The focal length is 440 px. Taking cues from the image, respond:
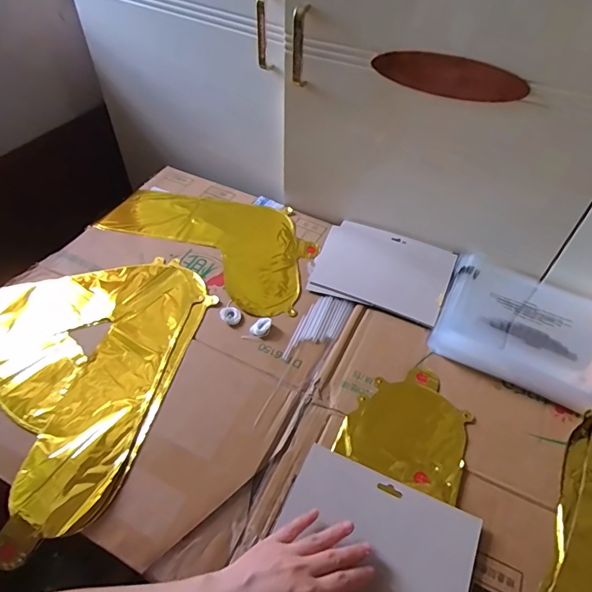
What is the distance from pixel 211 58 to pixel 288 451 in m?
1.08

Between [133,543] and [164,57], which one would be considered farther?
[164,57]

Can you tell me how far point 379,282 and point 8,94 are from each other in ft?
3.40

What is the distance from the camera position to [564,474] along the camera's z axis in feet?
1.68

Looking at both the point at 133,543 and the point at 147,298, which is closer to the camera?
the point at 133,543

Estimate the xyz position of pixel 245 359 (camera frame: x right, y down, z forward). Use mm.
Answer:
(-69, 87, 601)

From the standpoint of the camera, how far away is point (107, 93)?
1024 millimetres

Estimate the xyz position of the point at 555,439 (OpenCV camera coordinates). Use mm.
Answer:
(319, 176, 540)

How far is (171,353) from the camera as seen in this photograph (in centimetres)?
60.0

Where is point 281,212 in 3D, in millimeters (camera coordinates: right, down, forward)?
(-28, -155, 824)

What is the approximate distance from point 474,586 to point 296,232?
0.56 m

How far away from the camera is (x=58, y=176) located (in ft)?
3.82

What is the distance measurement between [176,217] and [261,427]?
43.5 centimetres

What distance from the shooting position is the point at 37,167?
1.10m

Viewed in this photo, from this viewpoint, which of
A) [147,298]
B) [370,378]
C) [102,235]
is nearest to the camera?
[370,378]

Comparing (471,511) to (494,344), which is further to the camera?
(494,344)

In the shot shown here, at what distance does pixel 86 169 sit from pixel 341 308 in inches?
36.15

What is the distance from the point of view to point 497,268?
72.4cm

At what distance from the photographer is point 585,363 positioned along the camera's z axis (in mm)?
596

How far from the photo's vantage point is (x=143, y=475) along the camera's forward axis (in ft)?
1.64

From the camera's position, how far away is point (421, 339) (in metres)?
0.63

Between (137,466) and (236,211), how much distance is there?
0.48 metres

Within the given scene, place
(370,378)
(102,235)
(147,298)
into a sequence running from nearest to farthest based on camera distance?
(370,378)
(147,298)
(102,235)
